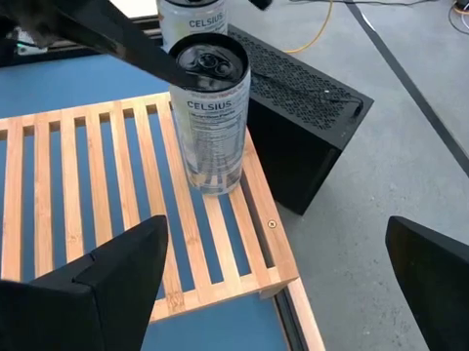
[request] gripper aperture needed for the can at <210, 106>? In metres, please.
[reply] 0.053
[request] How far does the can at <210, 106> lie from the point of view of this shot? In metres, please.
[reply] 0.202
